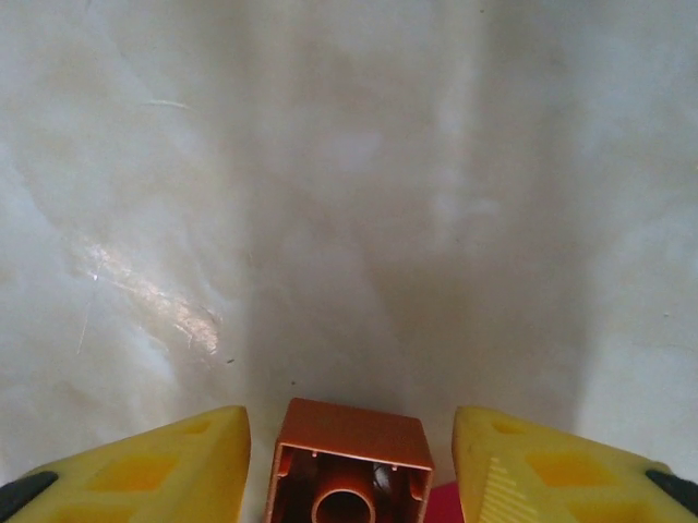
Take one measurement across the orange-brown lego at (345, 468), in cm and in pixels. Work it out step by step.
Actual size ~ 3.1 cm
Endpoints: (274, 459), (431, 481)
Size in pixels = sqrt((431 - 274)**2 + (481 - 459)**2) = 159 px
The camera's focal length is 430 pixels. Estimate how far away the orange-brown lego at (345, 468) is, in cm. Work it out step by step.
Depth = focal length * actual size / size in pixels = 430 * 3.1 / 159 = 8.4 cm
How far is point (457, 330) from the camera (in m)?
0.104
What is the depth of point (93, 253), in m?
0.103
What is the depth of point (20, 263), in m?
0.104
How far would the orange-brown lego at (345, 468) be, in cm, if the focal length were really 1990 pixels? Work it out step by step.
Depth = focal length * actual size / size in pixels = 1990 * 3.1 / 159 = 38.8 cm
